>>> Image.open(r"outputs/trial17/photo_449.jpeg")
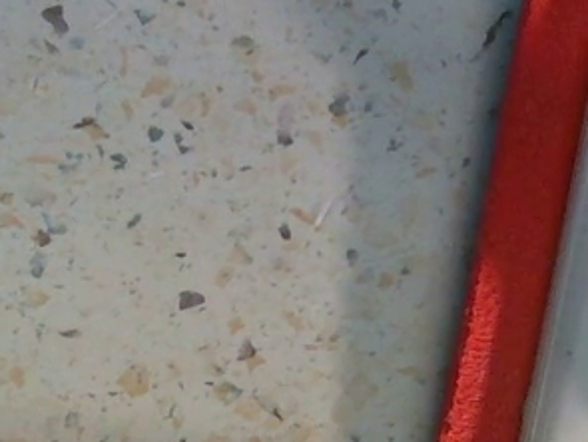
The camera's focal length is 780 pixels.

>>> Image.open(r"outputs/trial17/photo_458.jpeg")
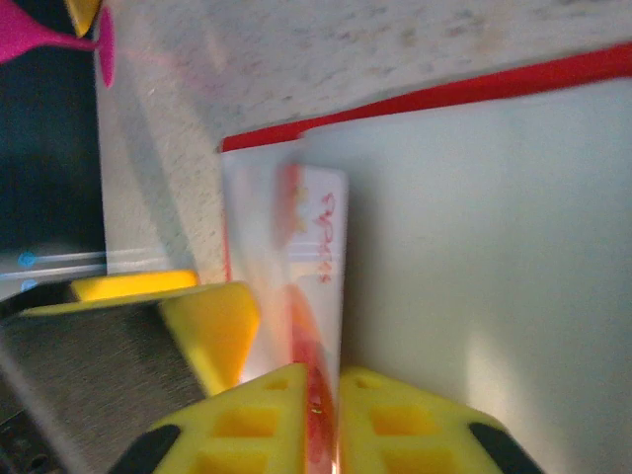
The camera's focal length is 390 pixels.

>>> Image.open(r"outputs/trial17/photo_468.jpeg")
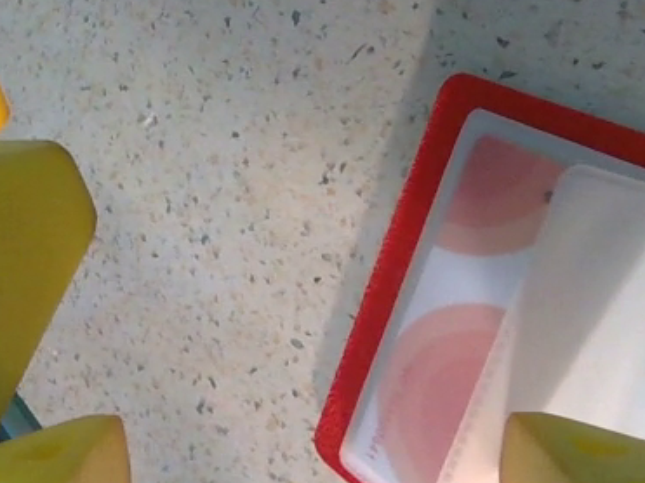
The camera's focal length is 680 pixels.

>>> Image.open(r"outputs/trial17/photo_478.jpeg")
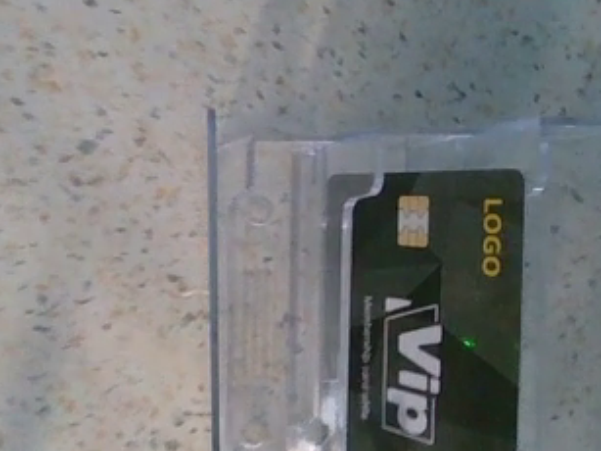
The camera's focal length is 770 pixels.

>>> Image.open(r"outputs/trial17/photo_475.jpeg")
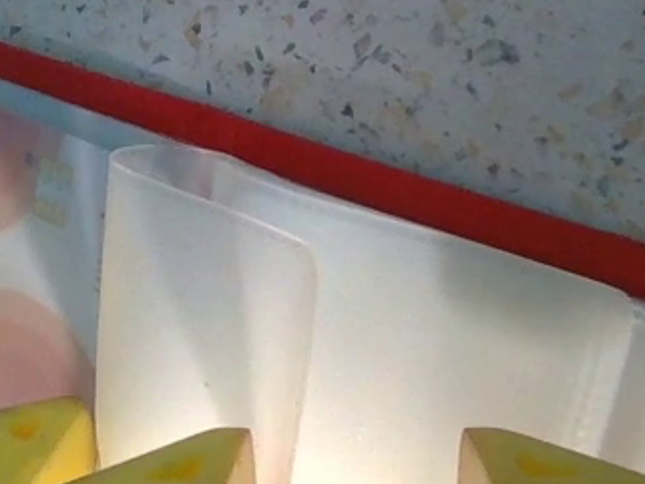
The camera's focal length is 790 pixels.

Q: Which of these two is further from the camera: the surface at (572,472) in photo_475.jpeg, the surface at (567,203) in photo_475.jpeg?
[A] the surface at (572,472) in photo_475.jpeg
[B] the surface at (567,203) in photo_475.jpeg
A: [B]
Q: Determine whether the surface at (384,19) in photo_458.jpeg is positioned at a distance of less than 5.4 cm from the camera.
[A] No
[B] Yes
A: [A]
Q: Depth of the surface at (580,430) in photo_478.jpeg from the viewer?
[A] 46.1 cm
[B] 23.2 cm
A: [B]
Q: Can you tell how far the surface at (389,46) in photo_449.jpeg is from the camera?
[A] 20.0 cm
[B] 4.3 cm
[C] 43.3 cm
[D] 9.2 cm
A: [D]
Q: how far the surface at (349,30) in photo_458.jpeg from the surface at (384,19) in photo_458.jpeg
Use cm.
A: 1.3 cm
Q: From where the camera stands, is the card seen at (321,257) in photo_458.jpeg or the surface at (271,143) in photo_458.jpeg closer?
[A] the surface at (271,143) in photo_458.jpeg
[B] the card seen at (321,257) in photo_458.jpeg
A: [B]
